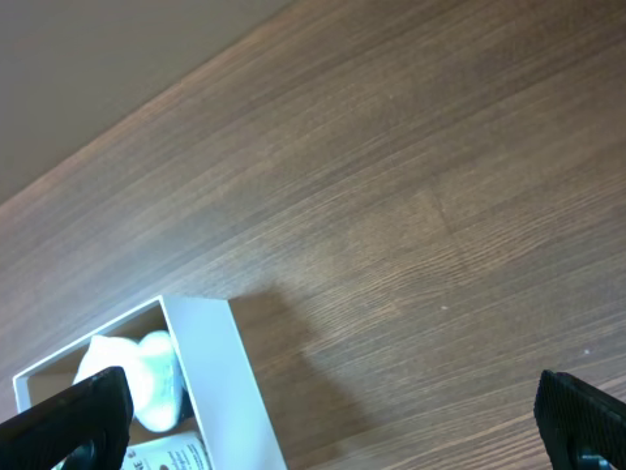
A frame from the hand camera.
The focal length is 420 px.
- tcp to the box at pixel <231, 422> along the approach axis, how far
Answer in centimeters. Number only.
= 19.1
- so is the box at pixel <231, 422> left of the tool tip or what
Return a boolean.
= true
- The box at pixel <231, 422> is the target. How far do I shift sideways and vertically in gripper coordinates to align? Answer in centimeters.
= 9.9 to the left and 22.8 down
